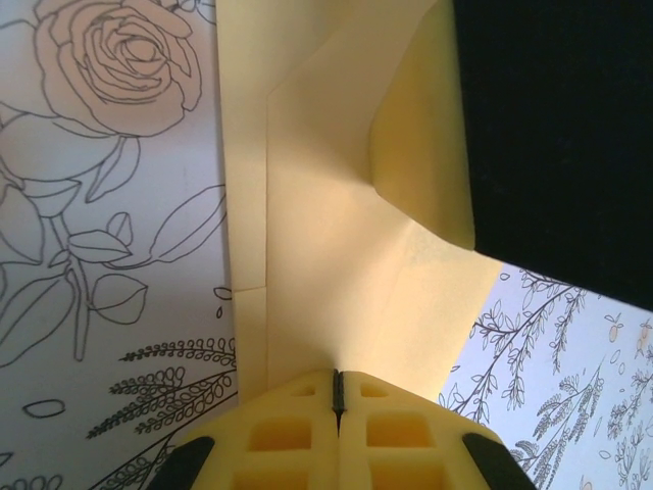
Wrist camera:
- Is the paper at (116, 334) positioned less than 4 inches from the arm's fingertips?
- yes
